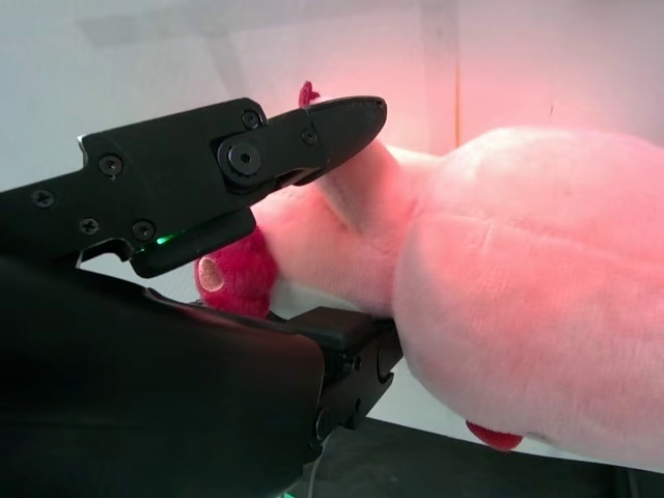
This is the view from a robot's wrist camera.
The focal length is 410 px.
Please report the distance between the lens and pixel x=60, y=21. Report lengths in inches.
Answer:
It's about 7.0in away.
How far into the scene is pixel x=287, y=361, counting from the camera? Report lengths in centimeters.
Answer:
About 7.7cm from the camera.
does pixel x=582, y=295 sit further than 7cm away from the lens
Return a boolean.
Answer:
True
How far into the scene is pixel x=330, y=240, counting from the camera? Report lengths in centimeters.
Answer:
That's 12.7cm.
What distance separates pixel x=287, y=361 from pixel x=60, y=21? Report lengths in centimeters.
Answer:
Approximately 19.4cm.
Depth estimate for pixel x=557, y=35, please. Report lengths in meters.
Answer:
Roughly 0.126m from the viewpoint.
